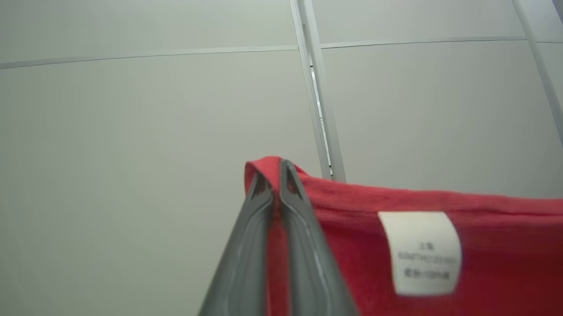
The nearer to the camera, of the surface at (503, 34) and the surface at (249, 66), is the surface at (249, 66).
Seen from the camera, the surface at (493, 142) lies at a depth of 0.82 m.
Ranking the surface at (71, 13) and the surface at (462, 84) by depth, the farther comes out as the surface at (462, 84).
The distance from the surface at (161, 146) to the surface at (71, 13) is 0.54 m.
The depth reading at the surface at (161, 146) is 0.62 m.
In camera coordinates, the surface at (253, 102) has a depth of 0.70 m.
